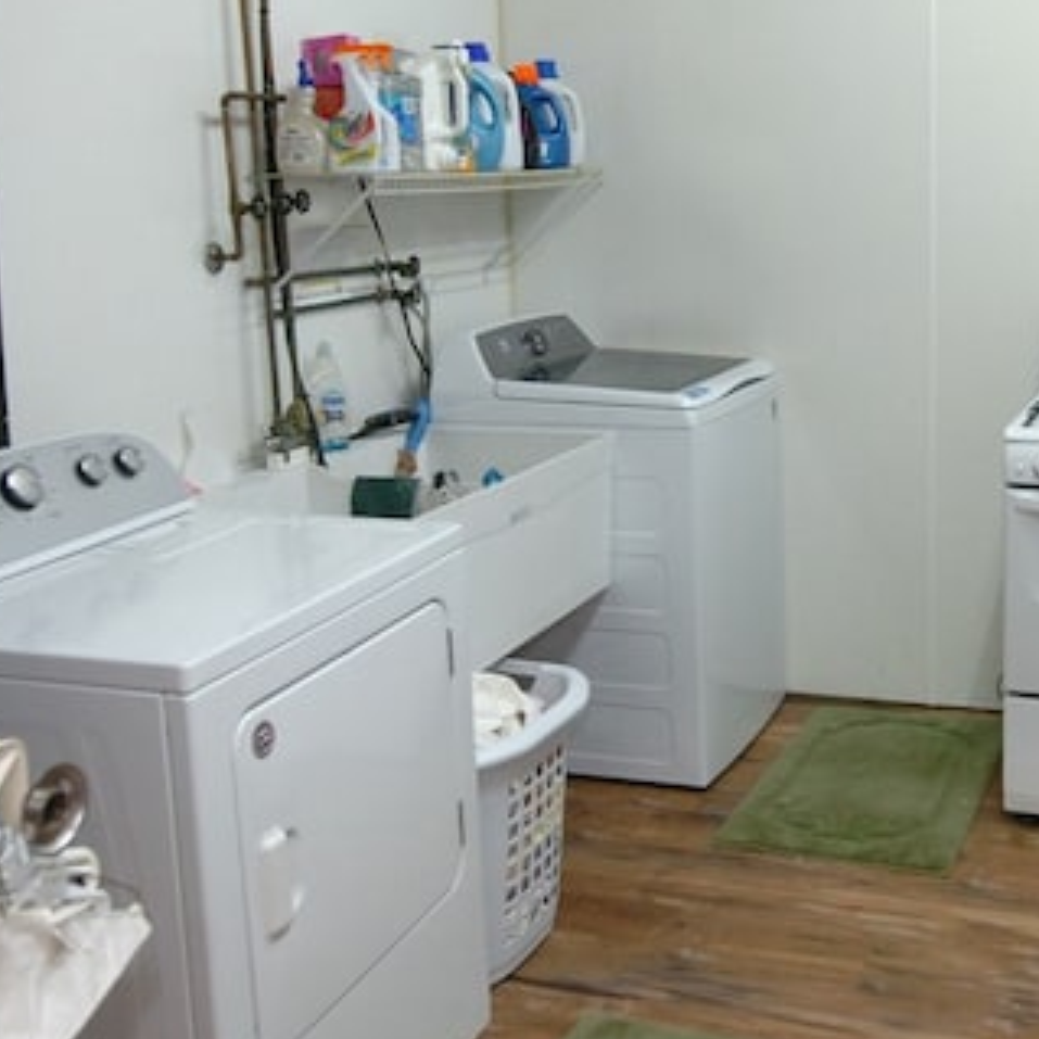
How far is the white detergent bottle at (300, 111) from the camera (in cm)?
286.1
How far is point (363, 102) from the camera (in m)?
2.801
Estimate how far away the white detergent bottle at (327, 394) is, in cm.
308.6
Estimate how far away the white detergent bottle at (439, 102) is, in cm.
307.6
